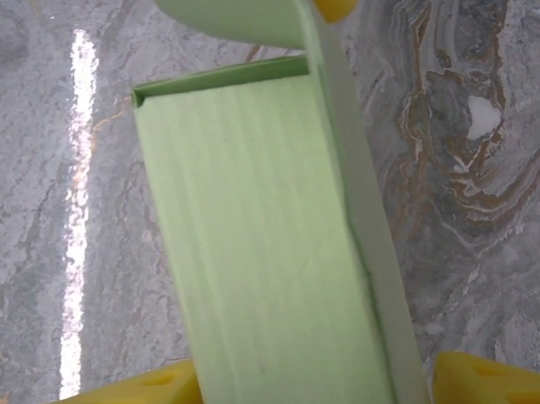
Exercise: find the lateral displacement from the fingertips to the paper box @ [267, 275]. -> 1.0 centimetres left
